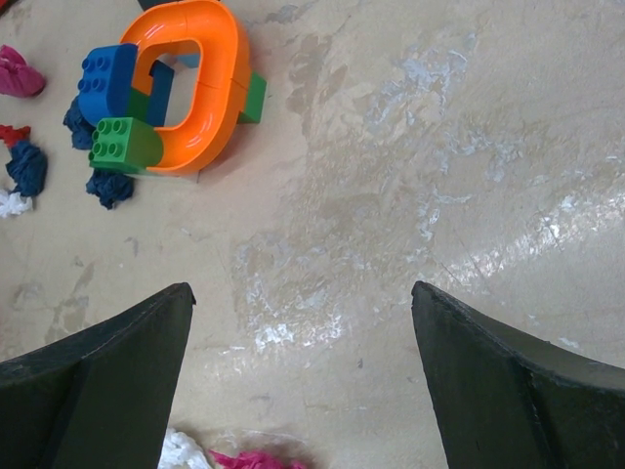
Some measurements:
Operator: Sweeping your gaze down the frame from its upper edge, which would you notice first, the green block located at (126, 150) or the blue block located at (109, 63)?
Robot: the blue block
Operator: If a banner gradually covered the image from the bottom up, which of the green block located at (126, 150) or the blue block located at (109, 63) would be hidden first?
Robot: the green block
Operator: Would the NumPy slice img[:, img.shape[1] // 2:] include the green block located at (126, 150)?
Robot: no
